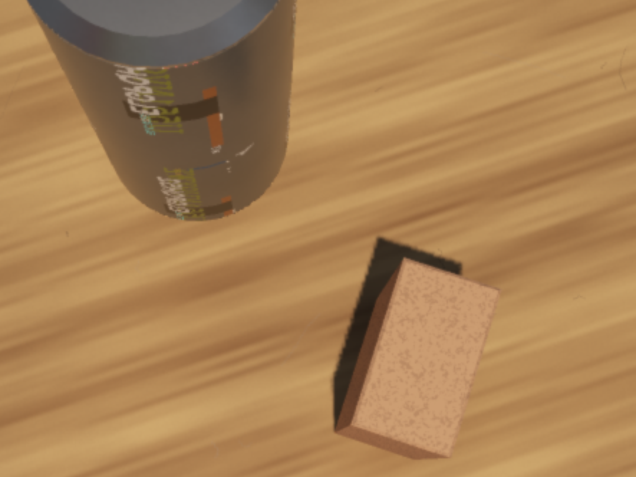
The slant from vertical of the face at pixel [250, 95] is 0 deg.
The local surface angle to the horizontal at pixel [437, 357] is 0 deg.
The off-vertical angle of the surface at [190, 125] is 0 deg.
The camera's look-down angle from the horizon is 78 deg.
